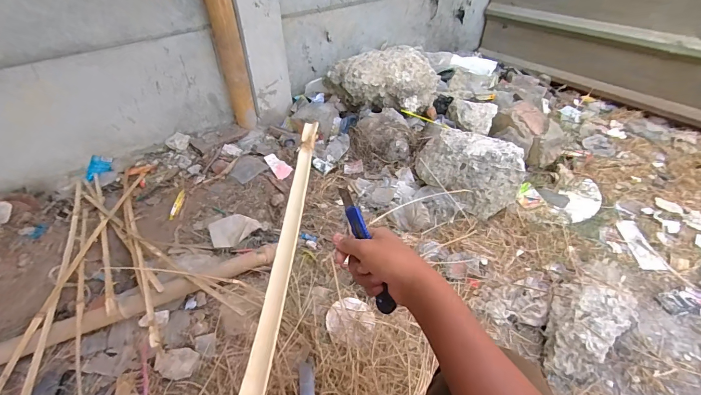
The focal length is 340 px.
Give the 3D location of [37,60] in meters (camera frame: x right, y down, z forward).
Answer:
(-0.942, -0.412, 1.023)

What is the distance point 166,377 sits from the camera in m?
0.759

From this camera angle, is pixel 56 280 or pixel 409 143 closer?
pixel 56 280

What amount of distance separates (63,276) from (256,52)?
3.169ft

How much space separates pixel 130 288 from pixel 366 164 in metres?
0.850

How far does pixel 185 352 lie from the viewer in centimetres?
79.3

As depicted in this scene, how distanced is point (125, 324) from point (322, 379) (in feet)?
1.718

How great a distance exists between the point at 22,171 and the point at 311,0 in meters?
1.216

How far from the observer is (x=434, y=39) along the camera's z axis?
1.821 m

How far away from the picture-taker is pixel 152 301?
32.86 inches

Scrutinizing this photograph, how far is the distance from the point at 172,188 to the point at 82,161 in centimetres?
35.6

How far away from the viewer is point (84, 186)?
4.098ft

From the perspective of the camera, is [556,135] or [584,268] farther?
[556,135]

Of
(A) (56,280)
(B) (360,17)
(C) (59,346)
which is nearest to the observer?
(C) (59,346)

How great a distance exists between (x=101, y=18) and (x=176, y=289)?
2.864 ft

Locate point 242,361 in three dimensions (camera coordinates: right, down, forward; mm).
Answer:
(-250, 379, 785)

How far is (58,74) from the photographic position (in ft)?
3.534

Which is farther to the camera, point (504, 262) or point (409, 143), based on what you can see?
point (409, 143)

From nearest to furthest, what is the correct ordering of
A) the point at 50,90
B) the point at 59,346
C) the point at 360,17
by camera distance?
1. the point at 59,346
2. the point at 50,90
3. the point at 360,17

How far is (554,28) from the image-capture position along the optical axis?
1654 millimetres

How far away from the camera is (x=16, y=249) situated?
100.3 centimetres

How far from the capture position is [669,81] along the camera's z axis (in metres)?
1.366

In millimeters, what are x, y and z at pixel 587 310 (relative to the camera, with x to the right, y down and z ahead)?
(556, 266, 798)
